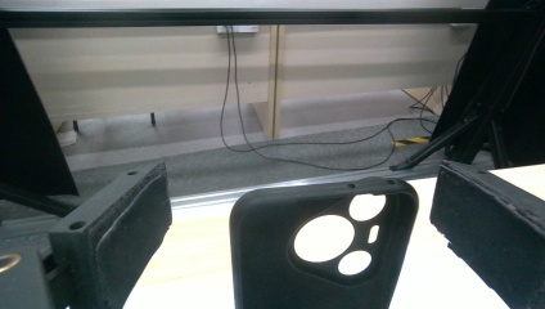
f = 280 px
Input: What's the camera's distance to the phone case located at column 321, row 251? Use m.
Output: 0.27 m
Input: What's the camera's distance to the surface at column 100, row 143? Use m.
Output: 1.59 m
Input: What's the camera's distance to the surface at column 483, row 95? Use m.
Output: 1.22 m
